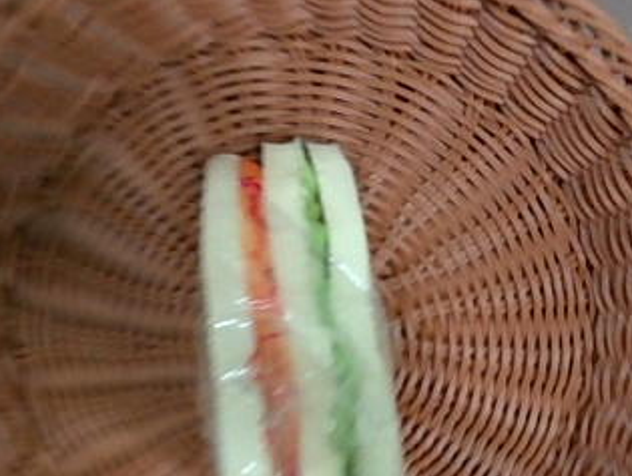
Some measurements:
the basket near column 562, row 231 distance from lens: 27.0 cm
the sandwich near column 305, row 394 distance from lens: 22.5 cm
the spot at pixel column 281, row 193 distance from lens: 24.6 cm
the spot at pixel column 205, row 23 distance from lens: 26.4 cm
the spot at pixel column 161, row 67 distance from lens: 27.2 cm
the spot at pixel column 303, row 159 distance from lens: 25.3 cm
